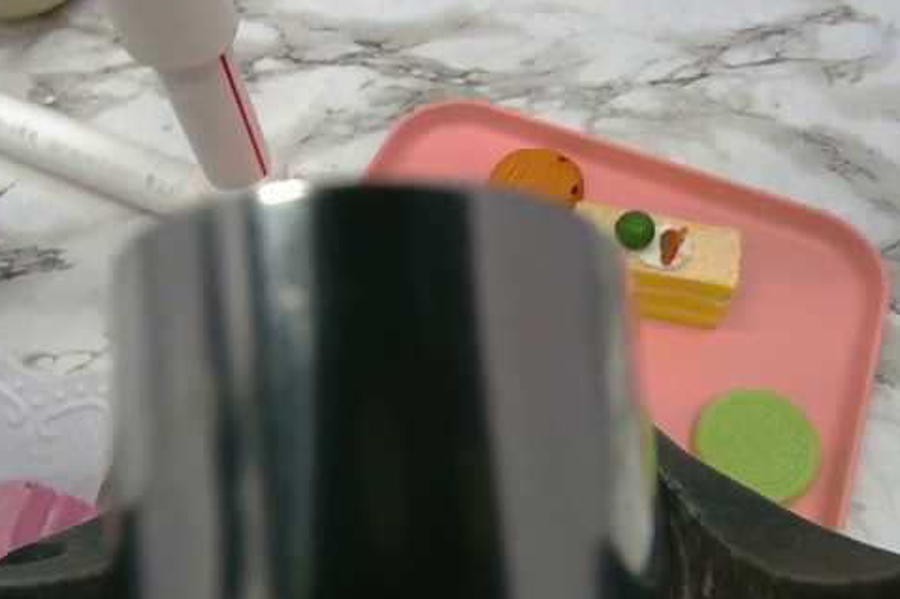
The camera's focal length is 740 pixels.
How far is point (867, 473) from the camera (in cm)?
27.1
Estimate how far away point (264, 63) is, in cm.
37.2
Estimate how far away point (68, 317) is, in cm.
30.2
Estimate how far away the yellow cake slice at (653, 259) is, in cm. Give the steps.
Actual size ≈ 4.0 cm
Endpoints: (644, 315), (662, 215)
Apparent size = sqrt((662 - 644)^2 + (315 - 215)^2) = 102 px
Distance = focal length * actual size / apparent size = 740 * 4.0 / 102 = 29.0 cm
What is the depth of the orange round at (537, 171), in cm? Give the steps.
Actual size ≈ 3.7 cm
Endpoints: (502, 161), (582, 184)
Apparent size = sqrt((582 - 502)^2 + (184 - 161)^2) = 83 px
Distance = focal length * actual size / apparent size = 740 * 3.7 / 83 = 33.0 cm
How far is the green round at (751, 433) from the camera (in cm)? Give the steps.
Actual size ≈ 4.3 cm
Endpoints: (707, 407), (815, 471)
Apparent size = sqrt((815 - 707)^2 + (471 - 407)^2) = 126 px
Distance = focal length * actual size / apparent size = 740 * 4.3 / 126 = 25.3 cm
